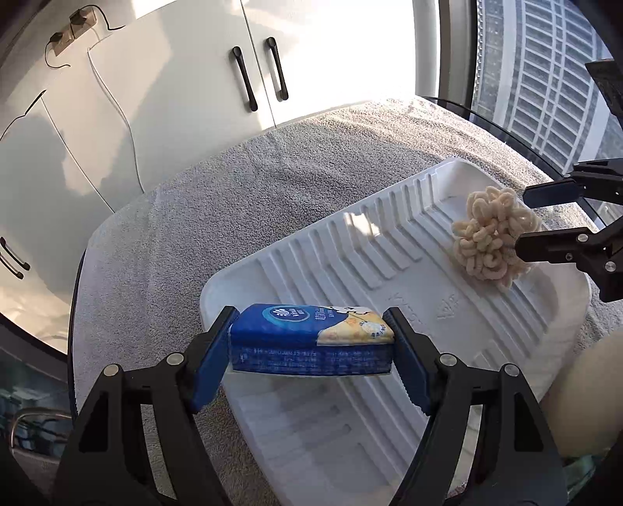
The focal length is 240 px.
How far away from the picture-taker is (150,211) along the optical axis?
281 millimetres

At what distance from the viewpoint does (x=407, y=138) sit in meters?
0.280

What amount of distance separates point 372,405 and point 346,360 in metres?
0.060

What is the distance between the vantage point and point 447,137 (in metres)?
0.275

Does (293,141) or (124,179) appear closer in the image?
(293,141)

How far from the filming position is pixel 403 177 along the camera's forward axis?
23.6 cm

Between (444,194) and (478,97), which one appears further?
(478,97)

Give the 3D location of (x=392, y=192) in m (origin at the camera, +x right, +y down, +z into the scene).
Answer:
(0.067, -0.046, 0.184)

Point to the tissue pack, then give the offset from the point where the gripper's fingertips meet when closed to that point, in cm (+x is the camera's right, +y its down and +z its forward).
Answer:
(311, 341), offset (0.1, 0.3, -3.7)

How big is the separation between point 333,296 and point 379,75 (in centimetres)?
51.1

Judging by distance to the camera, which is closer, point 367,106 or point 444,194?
point 444,194

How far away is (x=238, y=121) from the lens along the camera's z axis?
1.264ft

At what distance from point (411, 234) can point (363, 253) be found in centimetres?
4.6

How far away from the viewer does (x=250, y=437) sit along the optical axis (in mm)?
95

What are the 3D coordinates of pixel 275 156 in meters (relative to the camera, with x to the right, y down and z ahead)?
(-0.044, -0.122, 0.298)

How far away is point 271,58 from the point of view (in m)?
0.320

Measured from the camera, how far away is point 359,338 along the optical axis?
0.306ft

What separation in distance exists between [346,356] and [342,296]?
0.076 meters
